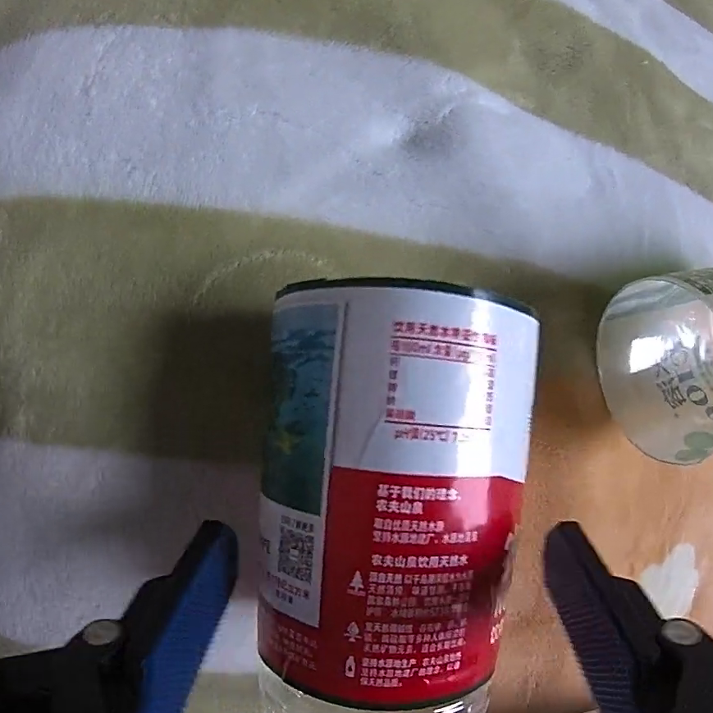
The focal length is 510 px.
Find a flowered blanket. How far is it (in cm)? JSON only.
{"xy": [303, 112], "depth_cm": 13.8}
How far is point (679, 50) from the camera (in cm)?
19.2
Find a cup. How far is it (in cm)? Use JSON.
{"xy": [409, 482], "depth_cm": 9.5}
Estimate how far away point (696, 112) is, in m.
0.193
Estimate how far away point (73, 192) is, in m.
0.119
